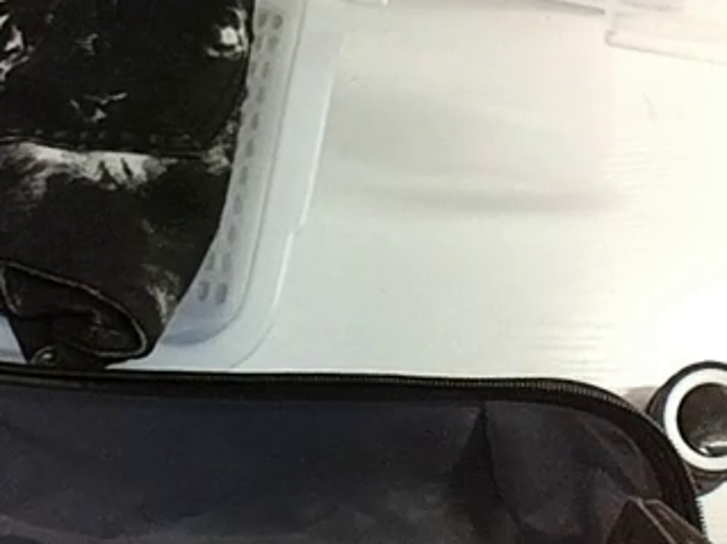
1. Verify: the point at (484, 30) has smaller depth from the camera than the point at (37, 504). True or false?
false
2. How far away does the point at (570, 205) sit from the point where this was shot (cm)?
about 39.1 cm
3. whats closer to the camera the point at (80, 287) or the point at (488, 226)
the point at (80, 287)
